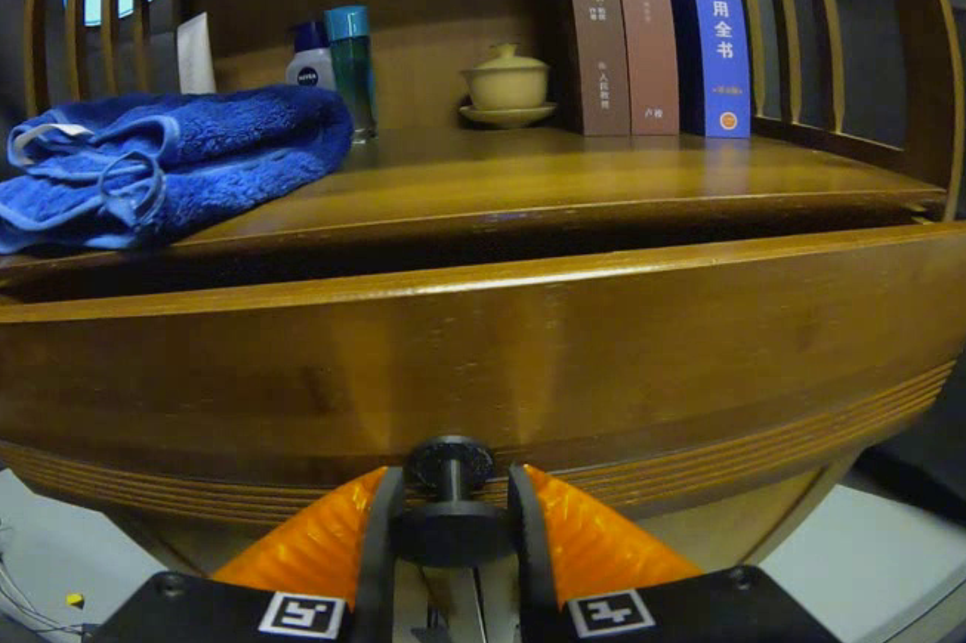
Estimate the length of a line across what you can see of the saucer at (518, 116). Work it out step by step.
Physical span: about 7.1 cm
Opposite edges: (463, 116), (549, 114)
Span in pixels = sqrt((549 - 463)^2 + (116 - 114)^2) = 86 px
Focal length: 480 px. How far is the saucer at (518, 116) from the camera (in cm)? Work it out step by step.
Distance = focal length * physical span / span in pixels = 480 * 7.1 / 86 = 39.6 cm
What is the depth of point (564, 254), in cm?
15.8
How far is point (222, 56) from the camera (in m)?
0.421
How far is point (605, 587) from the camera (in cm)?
7.5
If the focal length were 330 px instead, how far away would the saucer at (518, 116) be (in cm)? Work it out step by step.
Distance = focal length * physical span / span in pixels = 330 * 7.1 / 86 = 27.2 cm
